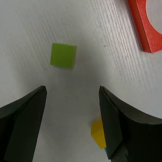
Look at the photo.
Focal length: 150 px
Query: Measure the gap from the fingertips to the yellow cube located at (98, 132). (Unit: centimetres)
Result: 7.4
